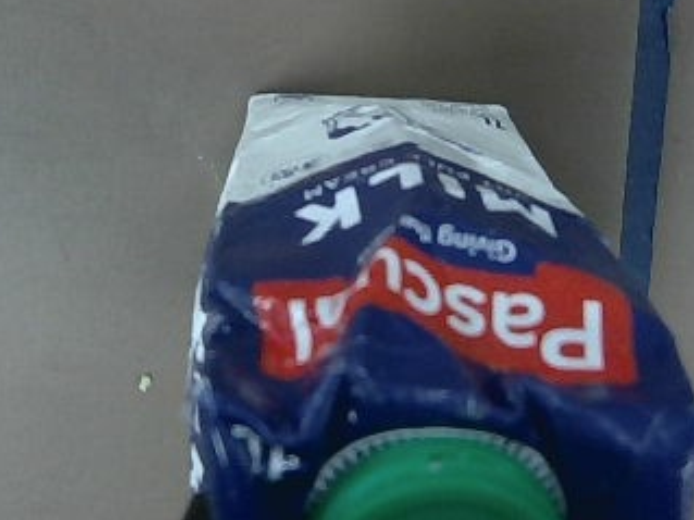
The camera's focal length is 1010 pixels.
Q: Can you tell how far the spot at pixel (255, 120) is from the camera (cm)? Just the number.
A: 25.7
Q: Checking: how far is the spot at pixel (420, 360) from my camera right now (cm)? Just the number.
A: 12.5
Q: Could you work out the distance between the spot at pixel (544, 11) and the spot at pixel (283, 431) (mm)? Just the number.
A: 198
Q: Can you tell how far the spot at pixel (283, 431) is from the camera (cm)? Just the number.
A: 12.0
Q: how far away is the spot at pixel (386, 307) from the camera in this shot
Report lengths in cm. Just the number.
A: 13.2
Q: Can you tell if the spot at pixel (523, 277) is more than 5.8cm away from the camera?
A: yes
